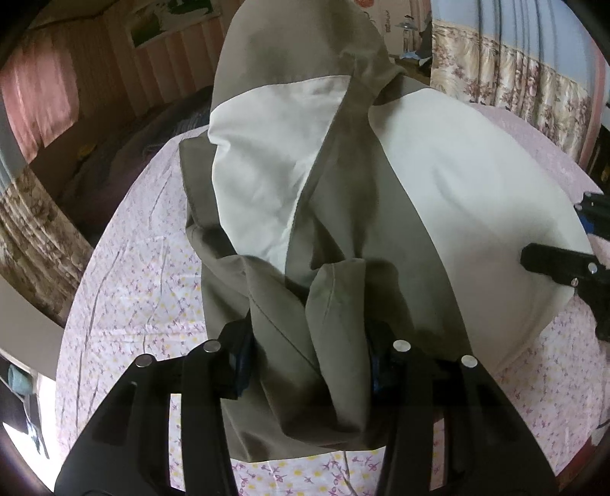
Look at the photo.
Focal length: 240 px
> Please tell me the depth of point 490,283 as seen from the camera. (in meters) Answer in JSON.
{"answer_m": 0.086}
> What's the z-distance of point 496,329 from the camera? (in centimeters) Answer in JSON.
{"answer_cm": 7.7}
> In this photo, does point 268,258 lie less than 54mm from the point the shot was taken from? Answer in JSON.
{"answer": false}
